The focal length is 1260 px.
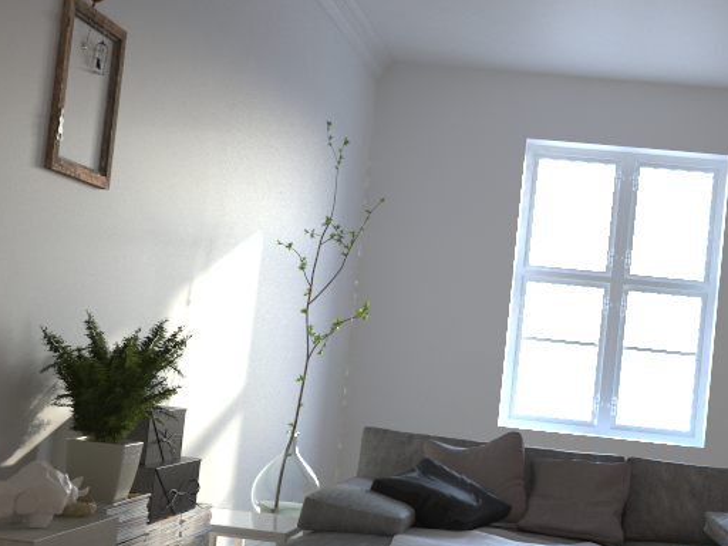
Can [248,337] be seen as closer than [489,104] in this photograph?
Yes

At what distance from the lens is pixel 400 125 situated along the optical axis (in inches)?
299

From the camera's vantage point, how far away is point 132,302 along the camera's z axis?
4083mm

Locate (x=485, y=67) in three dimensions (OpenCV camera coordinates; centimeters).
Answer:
(72, -121, 745)

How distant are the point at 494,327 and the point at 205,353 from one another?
2.88 meters

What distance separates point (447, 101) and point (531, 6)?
153 cm

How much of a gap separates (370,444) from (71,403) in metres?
1.75

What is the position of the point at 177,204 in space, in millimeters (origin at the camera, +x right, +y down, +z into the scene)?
(-634, -235, 4401)

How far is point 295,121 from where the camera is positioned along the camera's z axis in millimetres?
5842

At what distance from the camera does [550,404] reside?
24.8ft

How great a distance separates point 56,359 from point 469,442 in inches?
85.6

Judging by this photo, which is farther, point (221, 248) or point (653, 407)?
point (653, 407)

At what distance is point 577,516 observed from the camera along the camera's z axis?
4.75 m

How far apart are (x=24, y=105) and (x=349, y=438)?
179 inches

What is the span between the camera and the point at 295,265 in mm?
6085

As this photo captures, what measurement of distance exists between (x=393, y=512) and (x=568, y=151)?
3864 millimetres

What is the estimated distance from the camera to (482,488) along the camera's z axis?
4.67 metres

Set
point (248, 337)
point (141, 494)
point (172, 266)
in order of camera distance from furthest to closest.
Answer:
1. point (248, 337)
2. point (172, 266)
3. point (141, 494)

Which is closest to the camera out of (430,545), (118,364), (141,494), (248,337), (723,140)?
(118,364)

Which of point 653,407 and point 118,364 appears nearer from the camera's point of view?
point 118,364

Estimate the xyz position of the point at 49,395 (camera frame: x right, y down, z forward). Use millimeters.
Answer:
(-856, 338, 3538)

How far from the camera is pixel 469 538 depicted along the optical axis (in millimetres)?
4292

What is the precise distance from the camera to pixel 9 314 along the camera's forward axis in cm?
327
